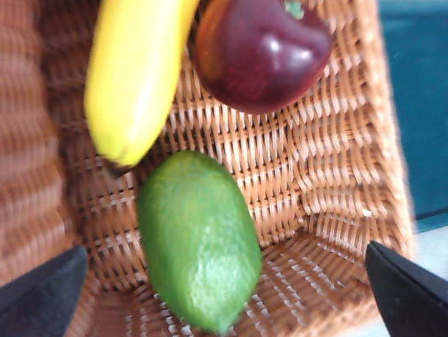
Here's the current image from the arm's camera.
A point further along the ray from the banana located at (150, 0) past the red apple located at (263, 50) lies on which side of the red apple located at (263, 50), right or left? Right
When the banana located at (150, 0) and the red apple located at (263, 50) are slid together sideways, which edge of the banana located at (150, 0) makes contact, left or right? Right
